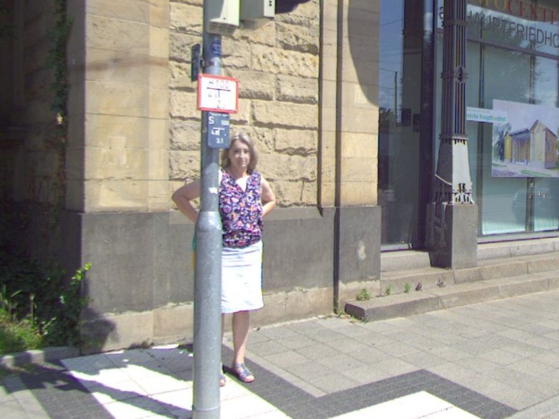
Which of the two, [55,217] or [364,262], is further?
[364,262]

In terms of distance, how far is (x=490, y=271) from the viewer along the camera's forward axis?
765 cm

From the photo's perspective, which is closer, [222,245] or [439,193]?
[222,245]

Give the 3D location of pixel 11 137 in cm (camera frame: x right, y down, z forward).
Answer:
(-250, -66, 676)

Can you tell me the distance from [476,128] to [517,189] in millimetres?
1253

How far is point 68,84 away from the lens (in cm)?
545

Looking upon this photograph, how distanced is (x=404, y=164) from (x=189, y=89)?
3.92 meters

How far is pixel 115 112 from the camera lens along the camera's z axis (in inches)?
206

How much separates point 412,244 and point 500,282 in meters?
1.11

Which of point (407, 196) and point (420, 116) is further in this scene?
point (407, 196)

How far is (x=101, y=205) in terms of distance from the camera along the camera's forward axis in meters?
5.21

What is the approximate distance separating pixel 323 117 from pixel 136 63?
6.11 ft

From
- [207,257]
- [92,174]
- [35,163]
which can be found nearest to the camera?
[207,257]

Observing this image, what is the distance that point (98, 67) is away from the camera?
203 inches

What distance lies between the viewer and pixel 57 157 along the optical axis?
5.79m

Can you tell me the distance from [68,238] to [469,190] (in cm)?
442

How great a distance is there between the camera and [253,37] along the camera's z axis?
236 inches

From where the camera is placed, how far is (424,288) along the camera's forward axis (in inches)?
277

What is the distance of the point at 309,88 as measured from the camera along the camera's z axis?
6291 mm

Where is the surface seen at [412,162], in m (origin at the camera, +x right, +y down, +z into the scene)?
(1.77, -0.60, 8.67)

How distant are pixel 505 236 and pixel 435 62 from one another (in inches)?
99.9

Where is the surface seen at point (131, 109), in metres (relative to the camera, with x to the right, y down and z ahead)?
(-1.12, -0.75, 5.33)

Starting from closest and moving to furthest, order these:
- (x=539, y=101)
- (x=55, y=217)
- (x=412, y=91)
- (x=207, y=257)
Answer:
1. (x=207, y=257)
2. (x=55, y=217)
3. (x=412, y=91)
4. (x=539, y=101)
